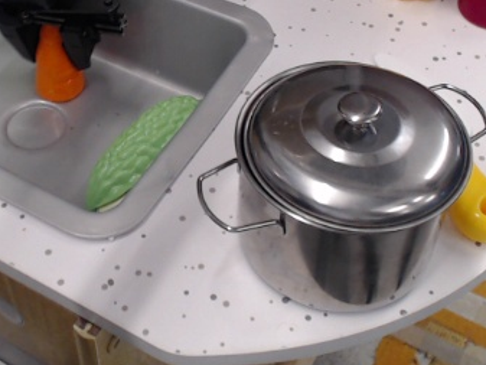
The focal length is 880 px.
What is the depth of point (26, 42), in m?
0.561
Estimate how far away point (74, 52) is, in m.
0.544
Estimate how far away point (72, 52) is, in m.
0.545
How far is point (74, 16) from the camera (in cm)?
52.6
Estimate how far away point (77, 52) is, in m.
0.543
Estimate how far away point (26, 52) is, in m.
0.564
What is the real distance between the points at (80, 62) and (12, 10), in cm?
5.3
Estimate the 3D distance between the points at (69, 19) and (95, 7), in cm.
2.4
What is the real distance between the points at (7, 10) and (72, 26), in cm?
4.5
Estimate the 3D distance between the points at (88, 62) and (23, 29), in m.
0.046
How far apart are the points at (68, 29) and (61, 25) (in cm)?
0.8
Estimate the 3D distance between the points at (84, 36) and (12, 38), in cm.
5.1
